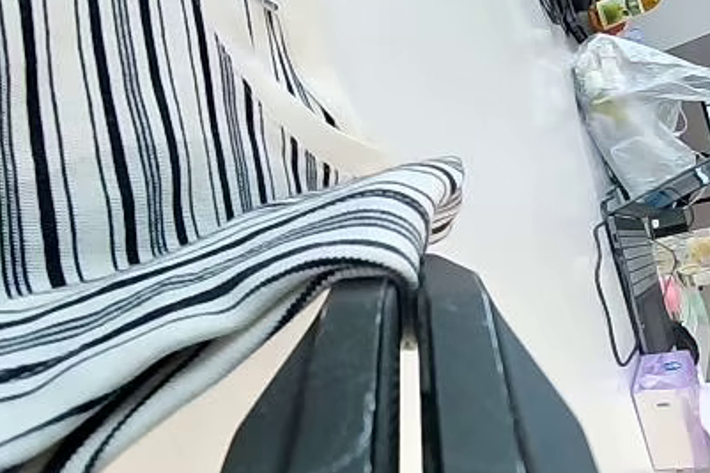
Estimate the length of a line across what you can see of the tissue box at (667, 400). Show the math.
True size: about 12.9 cm
Opposite edges: (661, 354), (677, 468)
Size in pixels = sqrt((677 - 661)^2 + (468 - 354)^2) = 115 px
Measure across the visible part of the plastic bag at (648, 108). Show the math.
True size: about 18.9 cm
Opposite edges: (624, 184), (667, 54)
Size in pixels = sqrt((667 - 624)^2 + (184 - 54)^2) = 137 px
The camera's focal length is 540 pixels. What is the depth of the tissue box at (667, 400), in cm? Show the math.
Distance from the camera = focal length * true size / size in pixels = 540 * 12.9 / 115 = 60.6 cm
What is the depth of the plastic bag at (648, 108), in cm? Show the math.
Distance from the camera = focal length * true size / size in pixels = 540 * 18.9 / 137 = 74.5 cm
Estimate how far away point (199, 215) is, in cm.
16.4
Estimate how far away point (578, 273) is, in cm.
55.0
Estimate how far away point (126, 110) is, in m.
0.155
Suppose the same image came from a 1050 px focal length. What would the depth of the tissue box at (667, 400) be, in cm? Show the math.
Distance from the camera = focal length * true size / size in pixels = 1050 * 12.9 / 115 = 117.8 cm
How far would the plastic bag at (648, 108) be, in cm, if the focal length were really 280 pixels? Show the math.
Distance from the camera = focal length * true size / size in pixels = 280 * 18.9 / 137 = 38.6 cm
